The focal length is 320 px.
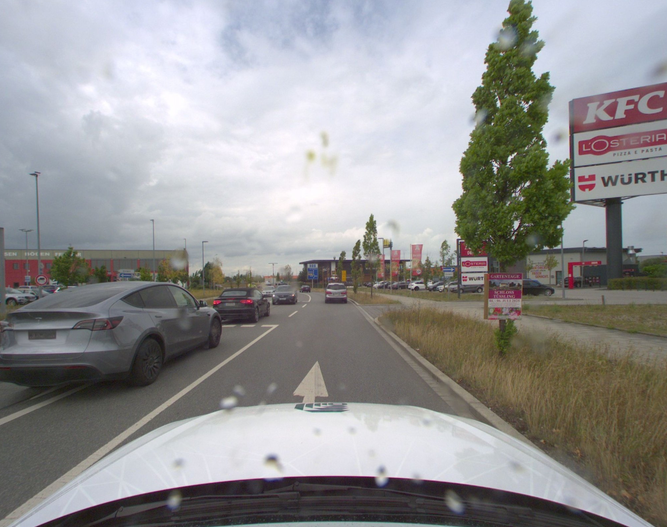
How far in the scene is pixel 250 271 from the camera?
65.3 meters

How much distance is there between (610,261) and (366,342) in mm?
38675

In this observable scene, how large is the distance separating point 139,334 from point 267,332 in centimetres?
558

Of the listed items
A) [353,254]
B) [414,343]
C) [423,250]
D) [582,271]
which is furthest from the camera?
[582,271]

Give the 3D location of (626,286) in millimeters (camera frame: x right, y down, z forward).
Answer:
(28957, 2304, 33552)

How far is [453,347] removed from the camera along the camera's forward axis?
669 cm

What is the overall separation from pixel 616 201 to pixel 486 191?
3844cm

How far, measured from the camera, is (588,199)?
34528 mm

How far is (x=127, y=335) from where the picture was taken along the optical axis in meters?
4.26

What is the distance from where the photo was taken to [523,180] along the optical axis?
561 cm

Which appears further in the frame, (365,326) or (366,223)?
(366,223)

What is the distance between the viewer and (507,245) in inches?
228

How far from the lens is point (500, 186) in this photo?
6184 mm

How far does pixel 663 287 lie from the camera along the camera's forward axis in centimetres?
3073

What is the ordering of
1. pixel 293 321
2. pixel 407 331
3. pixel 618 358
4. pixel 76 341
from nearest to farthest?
1. pixel 76 341
2. pixel 618 358
3. pixel 407 331
4. pixel 293 321

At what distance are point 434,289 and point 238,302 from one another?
43.4m

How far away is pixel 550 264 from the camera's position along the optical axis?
50.8 metres

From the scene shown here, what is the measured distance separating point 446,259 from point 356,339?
26772 mm

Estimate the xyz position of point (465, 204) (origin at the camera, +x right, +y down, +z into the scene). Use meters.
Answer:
(2.38, -1.04, 6.09)

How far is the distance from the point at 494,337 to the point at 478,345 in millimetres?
802

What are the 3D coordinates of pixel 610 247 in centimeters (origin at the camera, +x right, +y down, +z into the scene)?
(2859, -149, 3523)

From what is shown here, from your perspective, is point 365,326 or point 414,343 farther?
point 365,326

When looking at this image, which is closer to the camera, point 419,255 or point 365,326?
point 365,326
